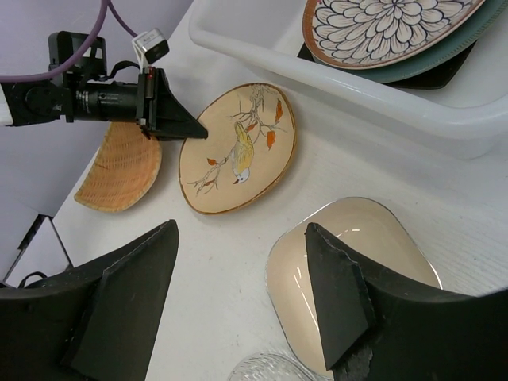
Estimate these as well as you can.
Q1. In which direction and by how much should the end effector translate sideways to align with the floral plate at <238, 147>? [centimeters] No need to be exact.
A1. 2 cm to the left

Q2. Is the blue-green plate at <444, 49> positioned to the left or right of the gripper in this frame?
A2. Right

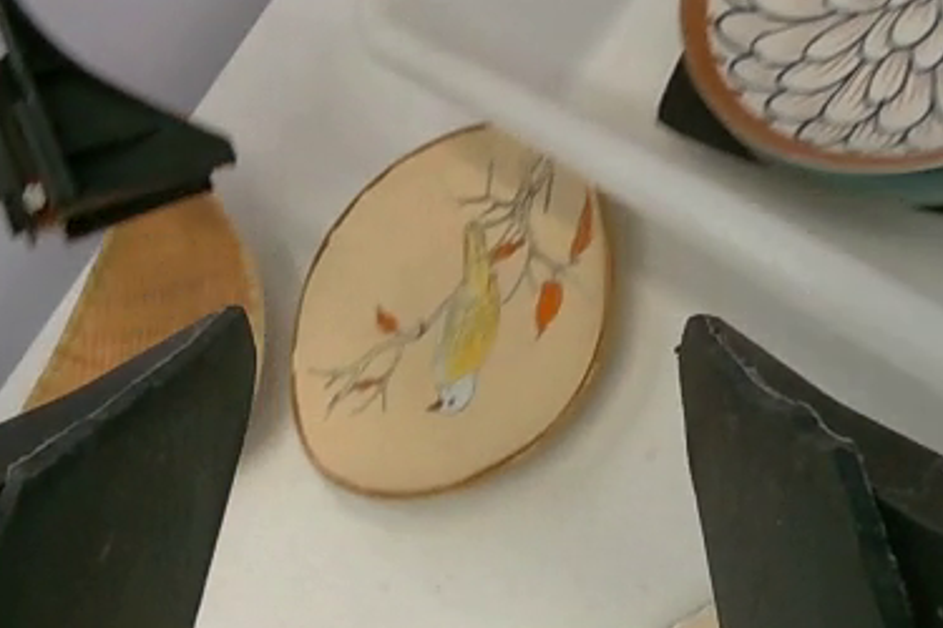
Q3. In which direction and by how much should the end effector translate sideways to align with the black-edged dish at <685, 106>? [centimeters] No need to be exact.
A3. 9 cm to the right

